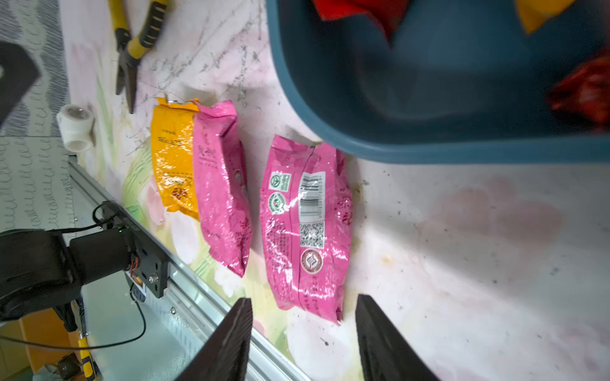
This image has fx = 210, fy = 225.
**Question:** the pink tea bag seen at (x=306, y=193), width
A rough figure will do.
**Answer:** The pink tea bag seen at (x=306, y=193) is approximately 6cm in width.

**Question:** What's the camera depth reading for the pink tea bag seen at (x=306, y=193)? A rough figure will do.
**Answer:** The distance from the camera to the pink tea bag seen at (x=306, y=193) is 13cm.

